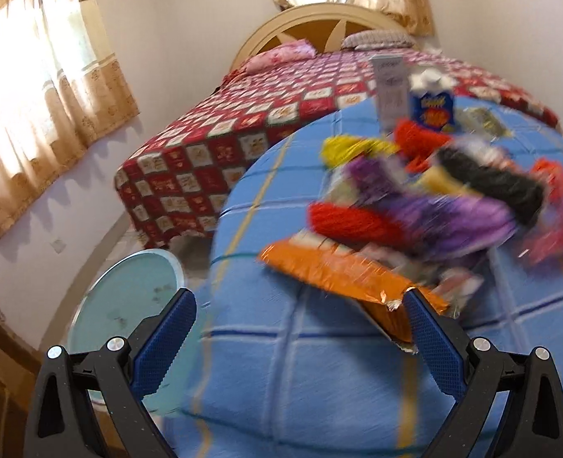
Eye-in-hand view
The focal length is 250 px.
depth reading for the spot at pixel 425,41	1.653 meters
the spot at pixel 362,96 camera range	0.576 meters
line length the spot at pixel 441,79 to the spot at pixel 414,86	0.048 meters
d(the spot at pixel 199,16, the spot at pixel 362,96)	2.590 meters
